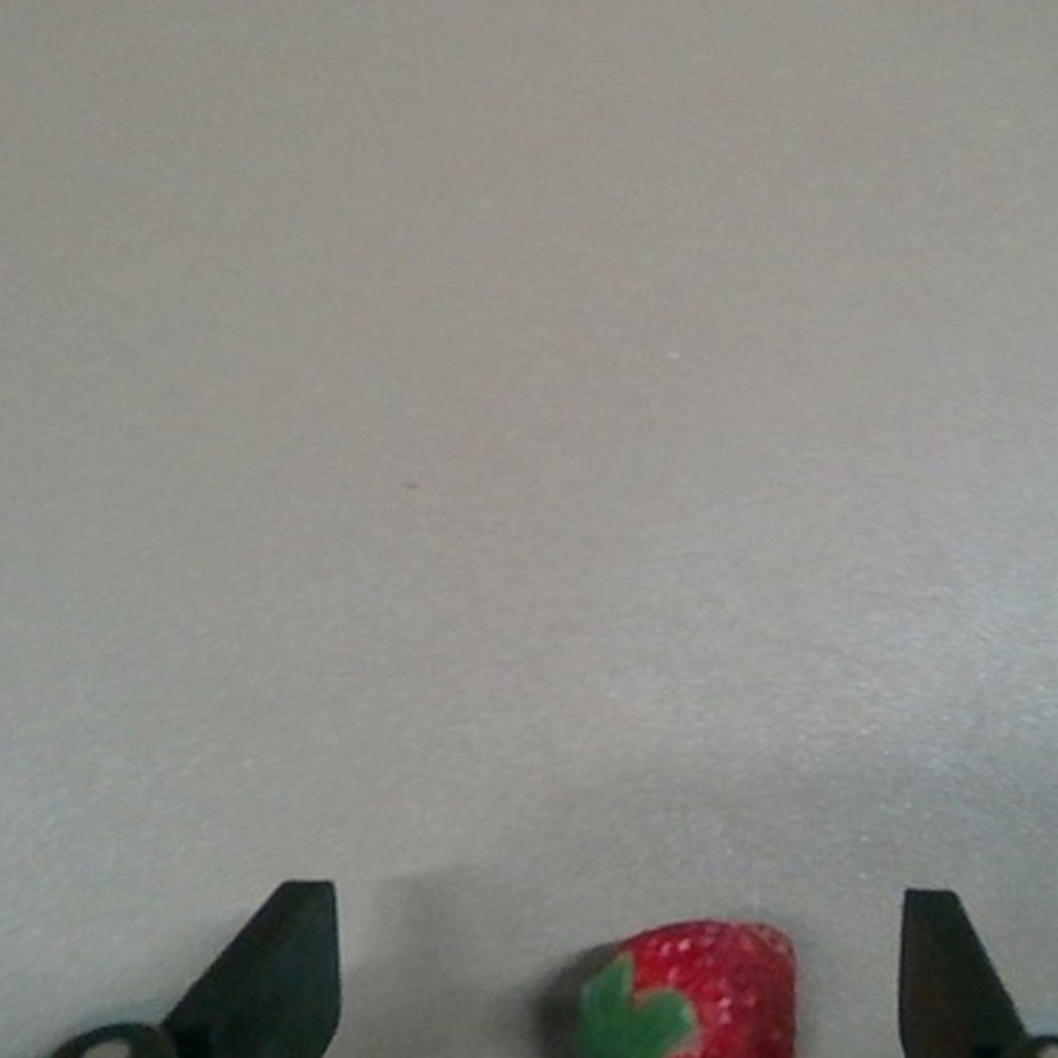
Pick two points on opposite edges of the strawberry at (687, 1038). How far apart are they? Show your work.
Physical size ≈ 2.9 cm
Opposite edges: (578, 1038), (792, 1038)
Apparent size = 792 − 578 = 214 px
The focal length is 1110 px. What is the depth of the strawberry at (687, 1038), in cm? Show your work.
Distance from the camera = focal length × physical size ÷ apparent size = 1110 × 2.9 ÷ 214 = 15.0 cm
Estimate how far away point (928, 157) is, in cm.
22.5
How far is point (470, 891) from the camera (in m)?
0.168
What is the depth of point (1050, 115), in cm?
23.4
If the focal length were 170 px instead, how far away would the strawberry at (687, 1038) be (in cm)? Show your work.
Distance from the camera = focal length × physical size ÷ apparent size = 170 × 2.9 ÷ 214 = 2.3 cm
